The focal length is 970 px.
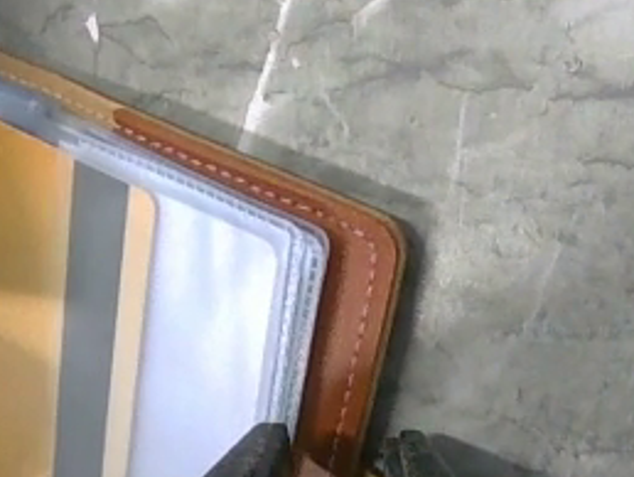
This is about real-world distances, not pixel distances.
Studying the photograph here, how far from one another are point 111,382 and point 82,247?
25 millimetres

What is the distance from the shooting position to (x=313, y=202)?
0.475 feet

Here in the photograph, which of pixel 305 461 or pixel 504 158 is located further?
pixel 305 461

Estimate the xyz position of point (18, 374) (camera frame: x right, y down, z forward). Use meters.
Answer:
(-0.058, 0.027, 0.189)

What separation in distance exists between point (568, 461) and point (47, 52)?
0.12 m

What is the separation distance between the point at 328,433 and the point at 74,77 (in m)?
0.08

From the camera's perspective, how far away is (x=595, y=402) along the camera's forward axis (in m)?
0.13

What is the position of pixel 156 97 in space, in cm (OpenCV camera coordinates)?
(-2.7, -2.3, 16.6)

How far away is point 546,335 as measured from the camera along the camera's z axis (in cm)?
13.1

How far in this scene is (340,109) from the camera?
0.14 m

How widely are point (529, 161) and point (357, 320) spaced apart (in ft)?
0.11

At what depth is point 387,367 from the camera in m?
0.15

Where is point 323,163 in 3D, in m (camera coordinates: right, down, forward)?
(0.001, -0.011, 0.148)

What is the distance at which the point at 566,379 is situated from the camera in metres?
0.13

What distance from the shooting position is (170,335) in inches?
6.40

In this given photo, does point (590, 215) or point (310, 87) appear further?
point (310, 87)

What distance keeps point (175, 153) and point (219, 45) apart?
19 mm

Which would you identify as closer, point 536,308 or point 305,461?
point 536,308

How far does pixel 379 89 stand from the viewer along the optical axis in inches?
5.50

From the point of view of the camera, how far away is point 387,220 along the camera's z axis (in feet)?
0.46

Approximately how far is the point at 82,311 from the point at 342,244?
0.186 feet
